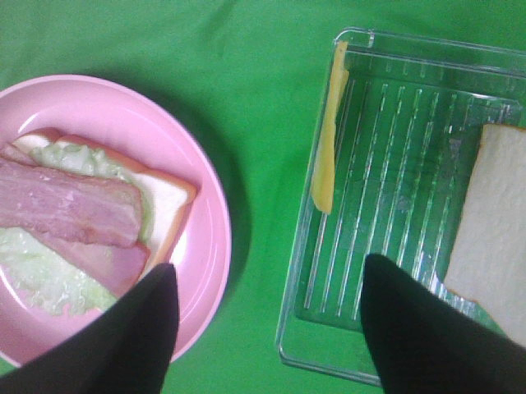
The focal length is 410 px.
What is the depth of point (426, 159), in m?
0.27
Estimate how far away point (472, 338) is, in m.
0.08
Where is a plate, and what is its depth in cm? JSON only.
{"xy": [99, 110], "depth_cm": 28.9}
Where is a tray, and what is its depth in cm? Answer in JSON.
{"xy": [421, 96], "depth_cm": 27.1}
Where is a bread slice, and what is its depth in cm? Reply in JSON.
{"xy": [486, 271], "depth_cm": 23.1}
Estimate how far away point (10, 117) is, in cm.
28.7
